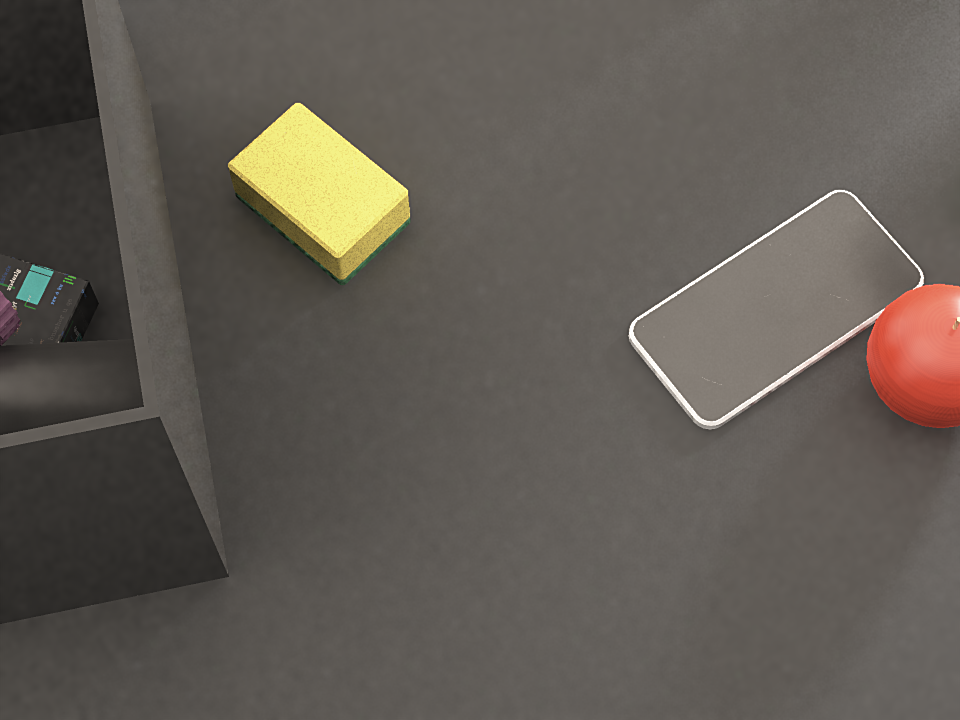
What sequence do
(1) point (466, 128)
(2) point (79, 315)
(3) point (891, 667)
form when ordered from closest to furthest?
(3) point (891, 667) < (2) point (79, 315) < (1) point (466, 128)

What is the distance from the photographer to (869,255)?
3.437 feet

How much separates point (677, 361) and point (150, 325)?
323mm

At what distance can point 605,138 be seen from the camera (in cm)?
109.0

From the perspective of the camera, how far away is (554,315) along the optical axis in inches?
41.07

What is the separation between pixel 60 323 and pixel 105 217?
0.087m

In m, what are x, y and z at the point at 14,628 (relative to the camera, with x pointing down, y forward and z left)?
(0.140, 0.972, 0.243)

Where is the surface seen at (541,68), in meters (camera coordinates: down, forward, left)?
(-0.174, 1.110, -0.037)

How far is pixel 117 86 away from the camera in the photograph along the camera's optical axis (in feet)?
2.944

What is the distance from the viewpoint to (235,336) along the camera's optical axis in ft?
3.411

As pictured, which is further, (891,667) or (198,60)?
(198,60)

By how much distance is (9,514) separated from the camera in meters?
0.842

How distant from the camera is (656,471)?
1.004 m

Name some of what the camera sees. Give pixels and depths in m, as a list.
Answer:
- sponge [320,193]: 1.035 m

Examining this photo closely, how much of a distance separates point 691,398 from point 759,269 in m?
0.089

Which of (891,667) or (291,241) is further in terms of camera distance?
(291,241)

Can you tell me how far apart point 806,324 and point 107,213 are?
15.80 inches

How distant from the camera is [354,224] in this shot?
102.6cm
